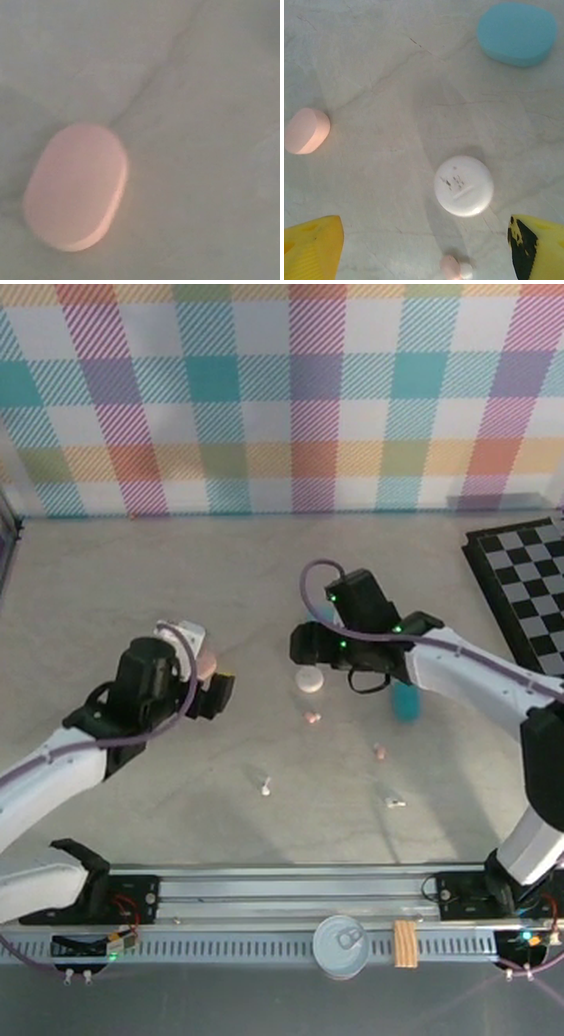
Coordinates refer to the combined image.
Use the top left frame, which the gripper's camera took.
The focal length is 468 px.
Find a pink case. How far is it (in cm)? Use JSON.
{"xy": [76, 185], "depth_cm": 21.2}
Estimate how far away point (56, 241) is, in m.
0.20
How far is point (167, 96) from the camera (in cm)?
25.8
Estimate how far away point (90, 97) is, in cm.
26.1
